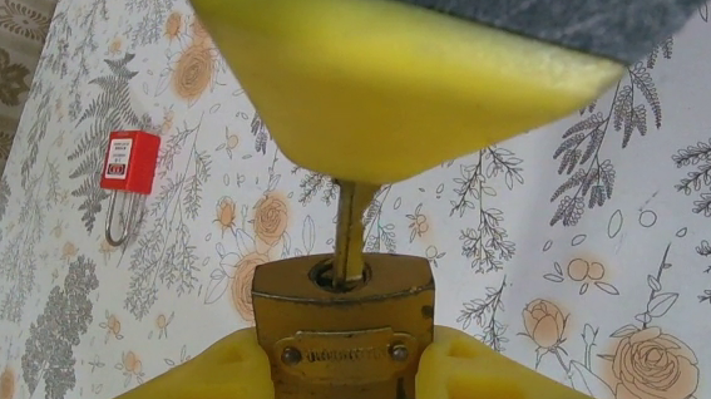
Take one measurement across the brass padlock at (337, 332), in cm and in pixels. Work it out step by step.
True size ≈ 2.9 cm
Edges: (257, 334), (432, 330)
Apparent size = √((432 − 257)² + (334 − 330)²) = 175 px
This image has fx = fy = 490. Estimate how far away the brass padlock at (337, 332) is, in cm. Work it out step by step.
Distance = focal length × true size / apparent size = 490 × 2.9 / 175 = 8.1 cm
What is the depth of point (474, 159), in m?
0.23
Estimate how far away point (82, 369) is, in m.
0.38
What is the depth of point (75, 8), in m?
0.50
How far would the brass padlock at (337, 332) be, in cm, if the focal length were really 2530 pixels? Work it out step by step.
Distance = focal length × true size / apparent size = 2530 × 2.9 / 175 = 41.9 cm
